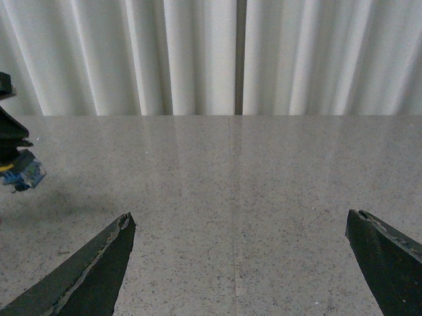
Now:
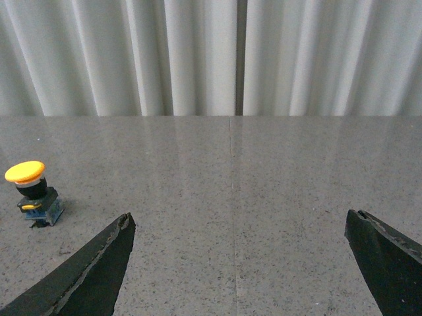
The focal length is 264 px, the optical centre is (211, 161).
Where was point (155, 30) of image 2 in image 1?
[155, 30]
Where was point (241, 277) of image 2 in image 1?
[241, 276]
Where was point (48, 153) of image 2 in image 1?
[47, 153]
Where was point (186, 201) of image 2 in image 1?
[186, 200]
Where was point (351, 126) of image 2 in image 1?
[350, 126]
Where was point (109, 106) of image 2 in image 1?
[109, 106]
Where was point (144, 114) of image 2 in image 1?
[143, 113]
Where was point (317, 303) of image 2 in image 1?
[317, 302]
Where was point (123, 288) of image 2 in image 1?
[123, 287]
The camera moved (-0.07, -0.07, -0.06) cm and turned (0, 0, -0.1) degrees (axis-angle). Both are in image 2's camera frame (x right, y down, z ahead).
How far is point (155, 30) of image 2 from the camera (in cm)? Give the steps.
Match in image 1: (155, 30)
Lens distortion: small
Corrected for the turn = (155, 30) rotated by (0, 0, 0.1) degrees = (155, 30)
Disparity in x = 155 − 155 = 0 px, too small to triangulate
Depth ≈ 59.3 cm
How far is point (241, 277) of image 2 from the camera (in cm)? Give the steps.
Match in image 1: (241, 276)
Lens distortion: small
Corrected for the turn = (241, 276) rotated by (0, 0, 0.1) degrees = (241, 276)
Disparity in y = 276 − 277 = -1 px, too small to triangulate
Depth ≈ 25.7 cm
